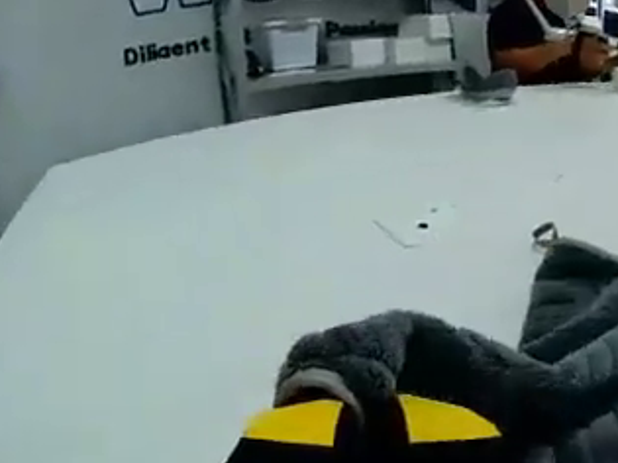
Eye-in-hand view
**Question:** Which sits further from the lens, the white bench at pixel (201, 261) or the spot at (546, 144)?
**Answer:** the spot at (546, 144)

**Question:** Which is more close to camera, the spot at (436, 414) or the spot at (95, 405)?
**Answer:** the spot at (436, 414)

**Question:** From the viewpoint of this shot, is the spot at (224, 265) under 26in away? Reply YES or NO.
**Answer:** YES

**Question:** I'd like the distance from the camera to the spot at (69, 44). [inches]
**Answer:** 73.8in

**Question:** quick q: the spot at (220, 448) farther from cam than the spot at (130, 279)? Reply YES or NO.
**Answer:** NO

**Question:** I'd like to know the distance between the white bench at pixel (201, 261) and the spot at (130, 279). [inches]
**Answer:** 2.7in

